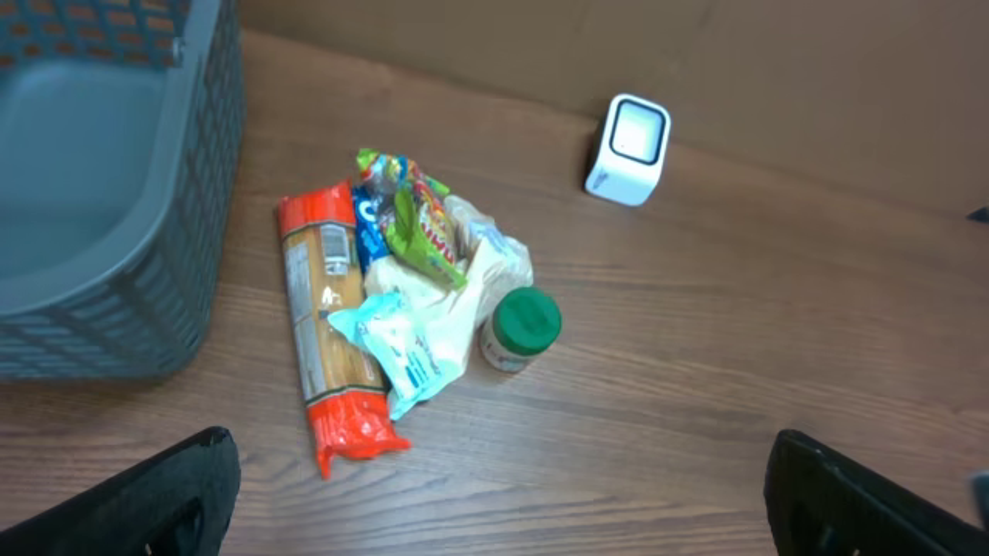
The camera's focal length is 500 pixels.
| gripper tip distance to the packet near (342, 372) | 39 cm |
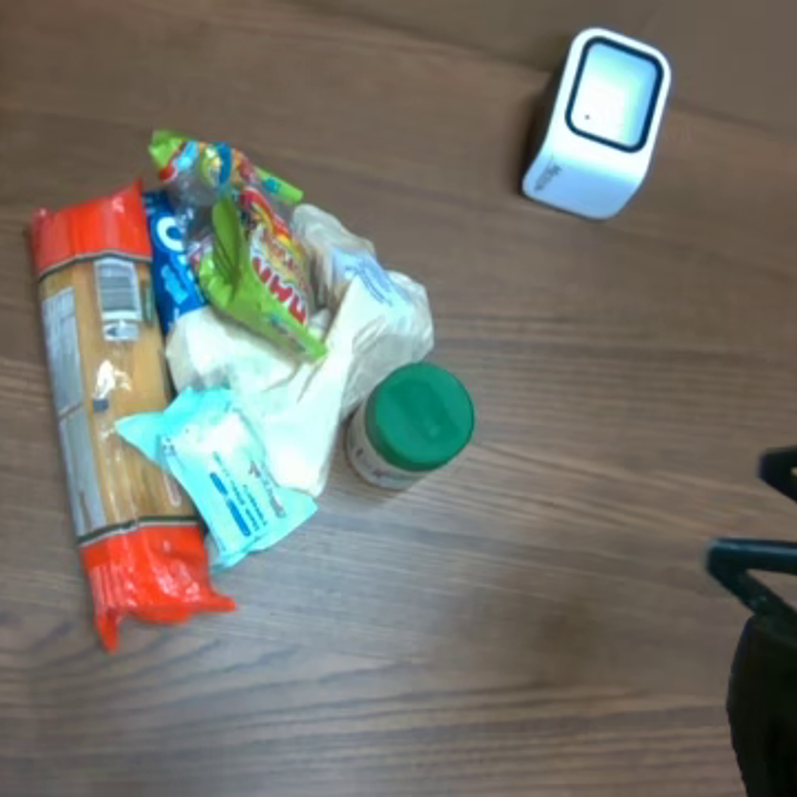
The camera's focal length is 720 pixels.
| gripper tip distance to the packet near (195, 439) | 35 cm |
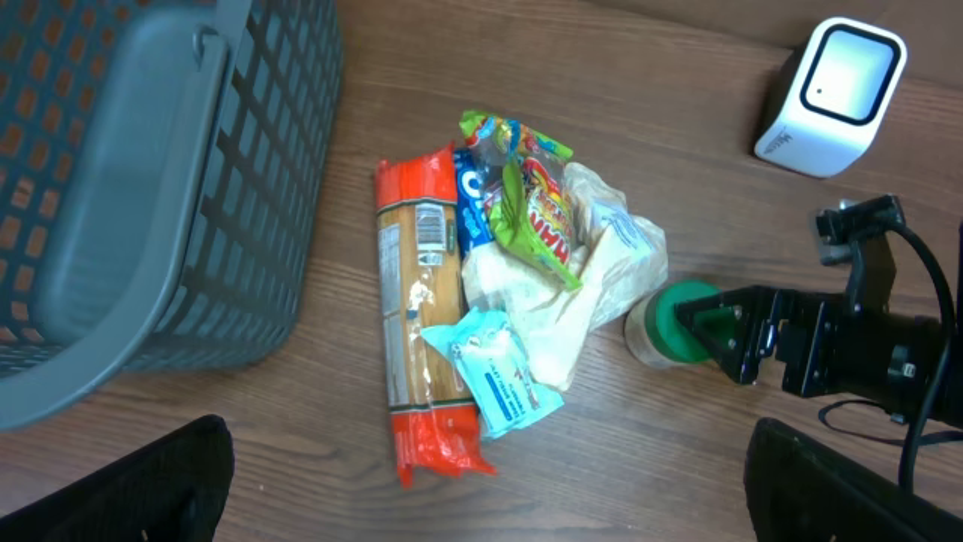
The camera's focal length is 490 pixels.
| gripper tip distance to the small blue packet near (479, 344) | 30 cm |
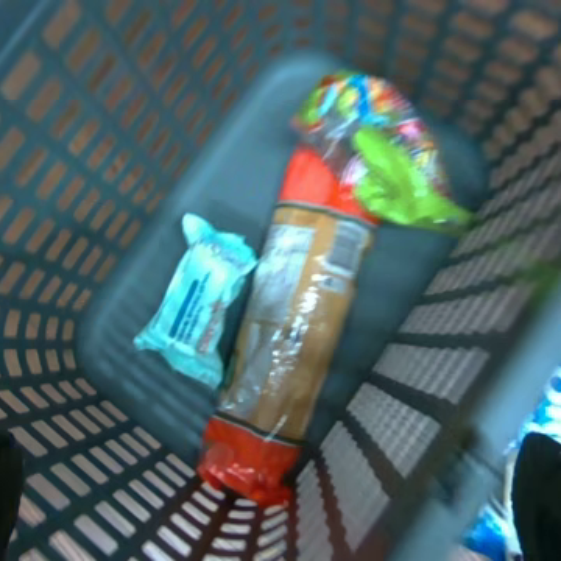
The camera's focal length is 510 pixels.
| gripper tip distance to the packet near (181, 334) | 31 cm |
